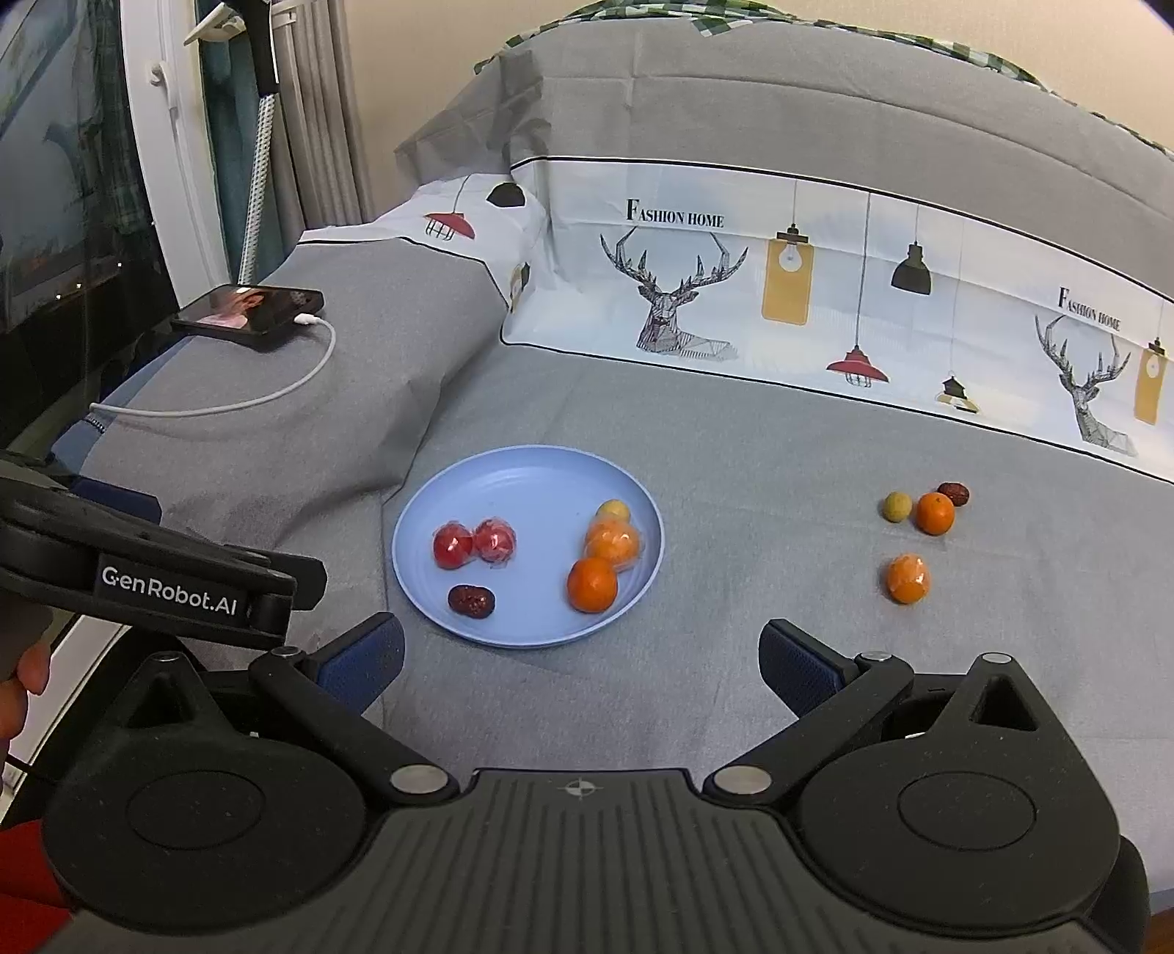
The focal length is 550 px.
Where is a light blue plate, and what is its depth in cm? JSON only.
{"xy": [548, 492], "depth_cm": 45.9}
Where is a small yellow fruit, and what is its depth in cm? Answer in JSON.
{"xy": [899, 505], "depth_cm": 42.1}
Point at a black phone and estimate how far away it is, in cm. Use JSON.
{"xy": [250, 316], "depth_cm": 37.7}
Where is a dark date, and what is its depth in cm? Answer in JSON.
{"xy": [470, 601], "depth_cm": 36.0}
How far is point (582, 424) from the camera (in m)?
0.541
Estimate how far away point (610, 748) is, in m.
0.299
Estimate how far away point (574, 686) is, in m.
0.332
